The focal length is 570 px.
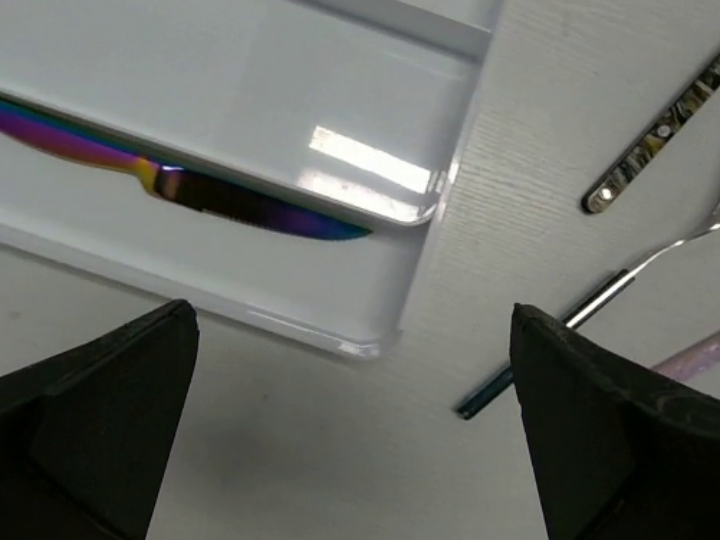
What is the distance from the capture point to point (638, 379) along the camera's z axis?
0.091m

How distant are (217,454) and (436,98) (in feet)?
0.723

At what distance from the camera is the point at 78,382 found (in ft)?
0.306

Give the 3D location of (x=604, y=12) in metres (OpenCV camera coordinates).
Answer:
(0.134, -0.142, 0.300)

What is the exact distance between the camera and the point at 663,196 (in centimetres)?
30.3

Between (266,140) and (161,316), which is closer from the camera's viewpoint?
(161,316)

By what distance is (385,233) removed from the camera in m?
0.296

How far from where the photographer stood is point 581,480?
9.8 centimetres

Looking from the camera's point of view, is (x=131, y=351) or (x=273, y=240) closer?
(x=131, y=351)

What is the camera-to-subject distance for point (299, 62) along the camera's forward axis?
0.961ft

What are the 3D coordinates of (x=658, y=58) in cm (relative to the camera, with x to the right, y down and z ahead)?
(16.5, -11.7, 30.1)

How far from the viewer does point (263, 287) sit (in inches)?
11.61

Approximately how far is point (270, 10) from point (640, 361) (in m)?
0.273

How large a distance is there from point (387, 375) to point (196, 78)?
0.185m

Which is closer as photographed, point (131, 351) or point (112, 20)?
point (131, 351)

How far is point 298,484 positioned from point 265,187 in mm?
157

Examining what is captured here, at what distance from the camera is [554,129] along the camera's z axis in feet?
0.985

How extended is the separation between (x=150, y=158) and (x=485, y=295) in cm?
18.8

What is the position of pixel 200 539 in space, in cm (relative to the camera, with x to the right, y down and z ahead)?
(-8.4, 14.1, 30.1)

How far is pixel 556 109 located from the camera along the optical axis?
0.300 m

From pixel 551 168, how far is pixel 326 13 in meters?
0.145
